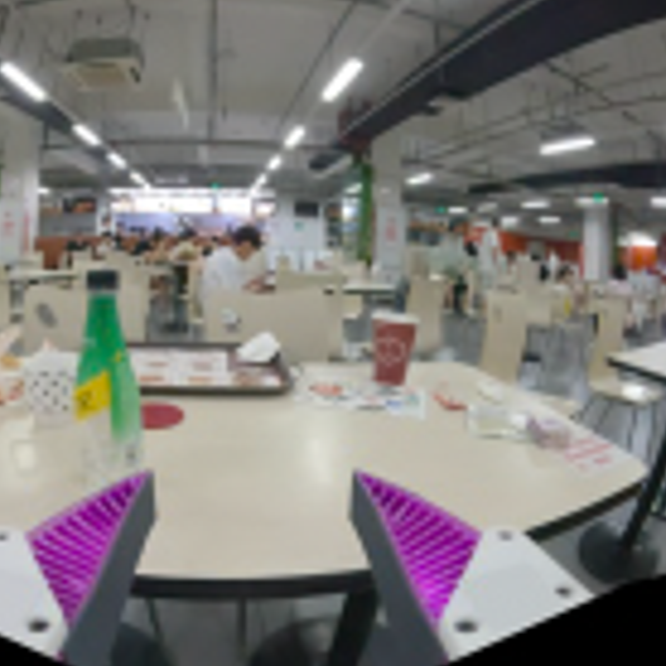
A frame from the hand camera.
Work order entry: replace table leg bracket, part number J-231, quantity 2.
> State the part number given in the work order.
The part number is J-231.
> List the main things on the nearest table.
There is a bottle with a dark cap, a paper cup, a tray, a crumpled white item and some scattered papers and wrappers.
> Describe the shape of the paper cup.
It is a round, tapered cup that is wider at the top than at the base.
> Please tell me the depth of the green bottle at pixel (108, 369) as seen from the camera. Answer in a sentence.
The camera sees the green bottle at pixel (108, 369) at a depth of 339 mm.
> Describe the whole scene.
This is a large indoor dining area with many pale tables and chairs, lit by long ceiling lights. Several people are seated or standing in the background, while the nearest table holds what look like the leftovers of a meal. Two gripper fingers with purple ribbed inner surfaces reach in from the bottom of the view.
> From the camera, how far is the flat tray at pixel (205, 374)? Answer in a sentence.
Looking through the camera, the flat tray at pixel (205, 374) is about 726 mm away.
